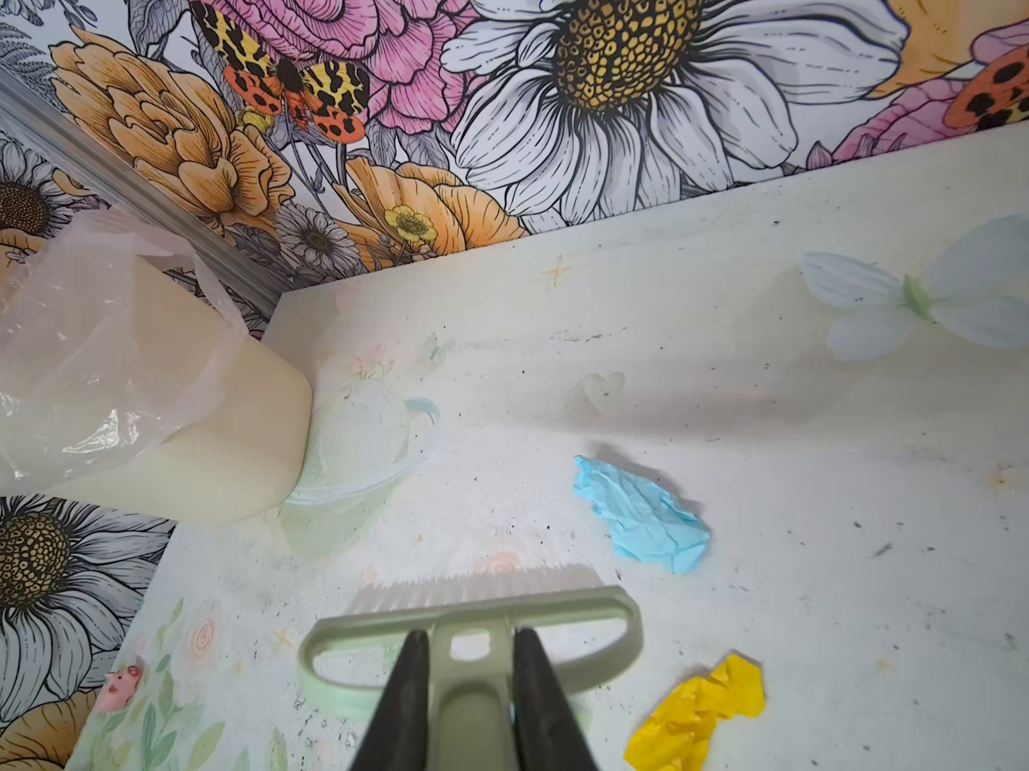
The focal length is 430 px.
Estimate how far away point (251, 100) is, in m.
0.430
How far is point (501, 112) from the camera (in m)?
0.368
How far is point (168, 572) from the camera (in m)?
0.581
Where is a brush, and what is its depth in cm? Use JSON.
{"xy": [469, 611], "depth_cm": 9.9}
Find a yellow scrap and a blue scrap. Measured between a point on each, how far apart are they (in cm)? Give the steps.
Yellow scrap: at (695, 714), depth ≈ 23.0 cm
Blue scrap: at (642, 521), depth ≈ 27.1 cm
Gap in the image plane ≈ 8.6 cm
Depth gap = 27.1 − 23.0 = 4.1 cm
Distance = √(gap in the image plane² + depth gap²) = √(8.6² + 4.1²) = 9.5 cm
